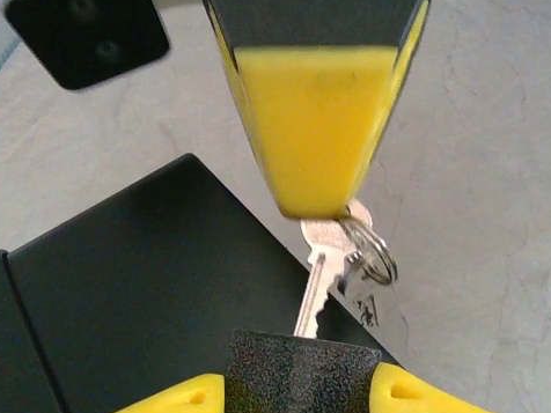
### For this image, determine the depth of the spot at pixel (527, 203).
That's 0.332 m.

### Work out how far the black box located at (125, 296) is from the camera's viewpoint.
It's 0.120 m away.

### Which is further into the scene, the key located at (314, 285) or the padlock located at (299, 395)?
The key lies farther out.

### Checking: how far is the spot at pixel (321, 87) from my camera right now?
Roughly 0.096 m from the viewpoint.

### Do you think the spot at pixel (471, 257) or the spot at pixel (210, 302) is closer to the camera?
Pretty sure it's the spot at pixel (210, 302).

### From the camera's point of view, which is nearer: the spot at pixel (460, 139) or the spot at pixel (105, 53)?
Closer: the spot at pixel (105, 53)

